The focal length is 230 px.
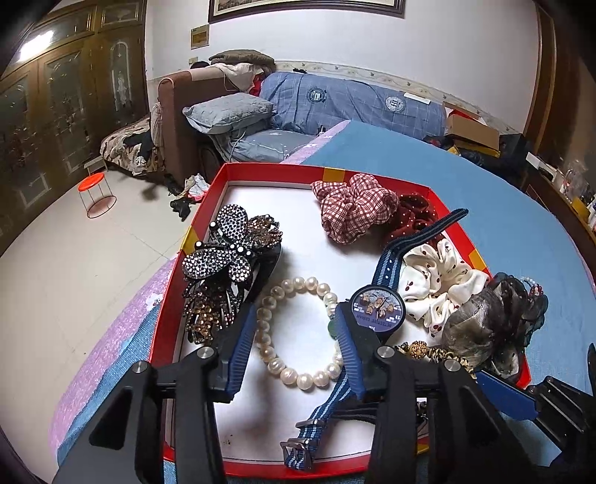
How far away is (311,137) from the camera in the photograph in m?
1.466

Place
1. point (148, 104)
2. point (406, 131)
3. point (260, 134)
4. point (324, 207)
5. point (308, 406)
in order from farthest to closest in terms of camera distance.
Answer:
point (148, 104) > point (260, 134) > point (406, 131) > point (324, 207) > point (308, 406)

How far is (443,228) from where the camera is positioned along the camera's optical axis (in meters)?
0.130

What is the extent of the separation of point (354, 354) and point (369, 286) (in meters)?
0.083

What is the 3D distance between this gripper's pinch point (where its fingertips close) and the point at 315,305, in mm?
29

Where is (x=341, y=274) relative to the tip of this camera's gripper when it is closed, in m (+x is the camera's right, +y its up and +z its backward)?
(0.035, 0.014, -0.047)

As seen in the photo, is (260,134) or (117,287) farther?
(260,134)

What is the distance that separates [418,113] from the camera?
1209 millimetres

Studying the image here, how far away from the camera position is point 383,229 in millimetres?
192

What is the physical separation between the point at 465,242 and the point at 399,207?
0.315 feet

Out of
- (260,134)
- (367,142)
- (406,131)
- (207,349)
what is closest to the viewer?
(207,349)

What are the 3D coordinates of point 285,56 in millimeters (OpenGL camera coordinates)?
(-95, 1743, -1515)

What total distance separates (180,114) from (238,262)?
1635 mm

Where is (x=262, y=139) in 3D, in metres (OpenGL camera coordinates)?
(-0.229, 0.728, -1.390)

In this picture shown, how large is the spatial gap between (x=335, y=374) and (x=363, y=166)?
32.3cm

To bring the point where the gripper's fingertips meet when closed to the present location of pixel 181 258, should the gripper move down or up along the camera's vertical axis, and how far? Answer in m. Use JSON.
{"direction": "up", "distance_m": 0.029}

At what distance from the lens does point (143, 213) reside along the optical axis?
1.471m

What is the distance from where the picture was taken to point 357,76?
142.2 centimetres

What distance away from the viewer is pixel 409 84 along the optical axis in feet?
4.170

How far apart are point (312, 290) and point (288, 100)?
5.930 ft

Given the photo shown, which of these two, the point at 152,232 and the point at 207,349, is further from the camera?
the point at 152,232

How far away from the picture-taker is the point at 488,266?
0.690ft

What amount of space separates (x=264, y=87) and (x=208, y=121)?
71.5 centimetres

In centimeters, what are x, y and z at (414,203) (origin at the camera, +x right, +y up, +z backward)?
(11.3, 4.3, -19.5)

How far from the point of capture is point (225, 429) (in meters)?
0.093

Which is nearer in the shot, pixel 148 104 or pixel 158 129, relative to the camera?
pixel 158 129

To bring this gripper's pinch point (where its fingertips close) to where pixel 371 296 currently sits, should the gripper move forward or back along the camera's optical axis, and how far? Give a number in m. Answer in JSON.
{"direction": "forward", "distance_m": 0.020}
